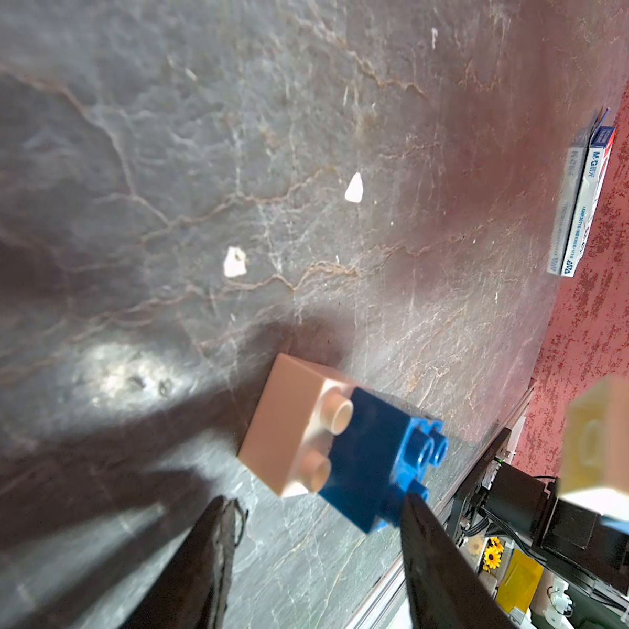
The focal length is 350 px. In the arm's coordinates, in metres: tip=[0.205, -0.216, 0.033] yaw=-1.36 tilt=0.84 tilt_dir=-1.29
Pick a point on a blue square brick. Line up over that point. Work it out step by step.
Blue square brick: at (376, 464)
Going straight down, the gripper lands at: (297, 497)
Offset right in the image ≈ 0.016 m
Offset up in the image ≈ 0.010 m
Image right, in the arm's axes = (cos(yaw), sin(yaw)) = (cos(-1.36), sin(-1.36)) = (0.209, -0.978)
Image up, in the arm's axes = (-sin(yaw), cos(yaw)) = (0.978, 0.209)
Move = offset right * image right + offset up * image up = 0.016 * (0.209, -0.978) + 0.010 * (0.978, 0.209) = (0.013, -0.014) m
New position = tip + move = (0.205, -0.216) + (0.013, -0.014) = (0.218, -0.230) m
Length of the move = sqrt(0.013^2 + (-0.014)^2) = 0.019 m
Lined up to begin with (within 0.02 m)? 0.019 < 0.02, so yes
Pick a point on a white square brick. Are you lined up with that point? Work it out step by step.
White square brick: at (295, 430)
Going straight down, the gripper lands at: (297, 497)
Offset right in the image ≈ 0.003 m
Offset up in the image ≈ 0.019 m
Image right, in the arm's axes = (cos(yaw), sin(yaw)) = (cos(-1.36), sin(-1.36)) = (0.209, -0.978)
Image up, in the arm's axes = (-sin(yaw), cos(yaw)) = (0.978, 0.209)
Move = offset right * image right + offset up * image up = 0.003 * (0.209, -0.978) + 0.019 * (0.978, 0.209) = (0.019, 0.001) m
New position = tip + move = (0.205, -0.216) + (0.019, 0.001) = (0.224, -0.215) m
Length of the move = sqrt(0.019^2 + 0.001^2) = 0.019 m
Lined up (within 0.02 m)? 0.019 < 0.02, so yes
